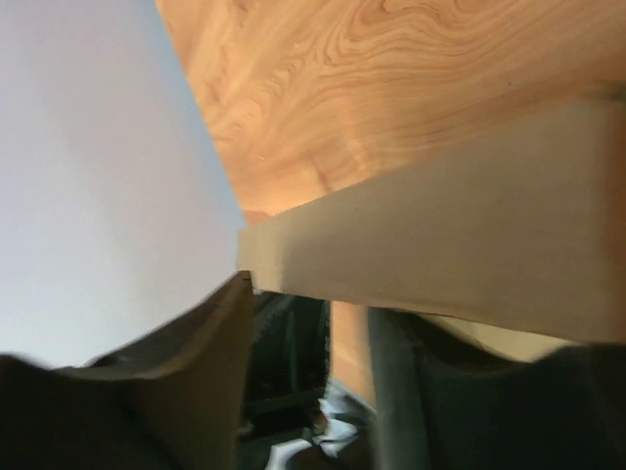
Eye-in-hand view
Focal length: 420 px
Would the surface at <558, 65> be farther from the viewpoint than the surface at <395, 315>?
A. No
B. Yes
B.
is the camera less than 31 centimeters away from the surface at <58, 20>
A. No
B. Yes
A.
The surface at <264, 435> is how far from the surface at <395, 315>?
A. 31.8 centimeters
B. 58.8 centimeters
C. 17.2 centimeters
C.
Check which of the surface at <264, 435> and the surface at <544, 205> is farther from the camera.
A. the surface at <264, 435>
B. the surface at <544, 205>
A.
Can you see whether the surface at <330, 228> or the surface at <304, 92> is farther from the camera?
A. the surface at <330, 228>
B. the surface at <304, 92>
B.
